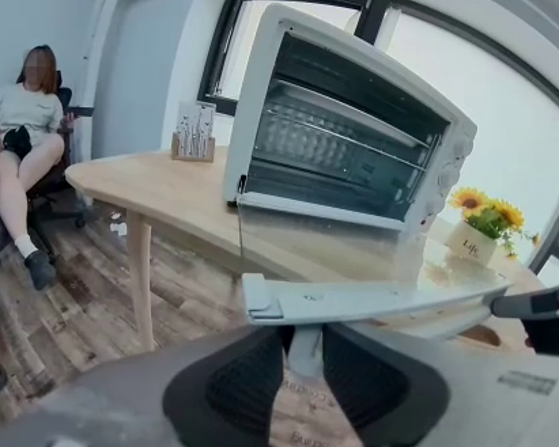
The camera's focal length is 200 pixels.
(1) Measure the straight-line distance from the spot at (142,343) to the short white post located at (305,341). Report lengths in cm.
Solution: 71.6 centimetres
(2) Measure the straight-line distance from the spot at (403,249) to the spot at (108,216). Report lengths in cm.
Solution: 174.0 centimetres
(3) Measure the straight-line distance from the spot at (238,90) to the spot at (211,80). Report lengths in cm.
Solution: 19.2 centimetres
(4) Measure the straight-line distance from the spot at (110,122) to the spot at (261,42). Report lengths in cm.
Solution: 170.8 centimetres
